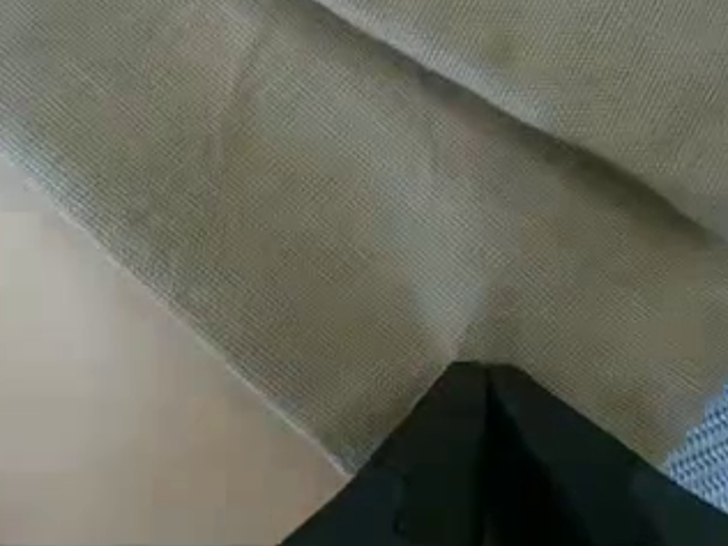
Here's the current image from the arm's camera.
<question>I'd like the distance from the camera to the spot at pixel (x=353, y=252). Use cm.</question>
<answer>10.2</answer>
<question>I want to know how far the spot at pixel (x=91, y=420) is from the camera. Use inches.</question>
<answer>4.0</answer>
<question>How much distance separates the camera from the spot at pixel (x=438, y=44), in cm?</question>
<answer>10.6</answer>
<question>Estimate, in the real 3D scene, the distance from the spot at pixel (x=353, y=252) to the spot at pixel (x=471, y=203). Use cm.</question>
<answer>1.8</answer>
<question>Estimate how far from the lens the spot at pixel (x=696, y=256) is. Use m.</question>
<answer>0.108</answer>
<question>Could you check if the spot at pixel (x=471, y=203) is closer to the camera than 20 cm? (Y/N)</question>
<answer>Y.</answer>
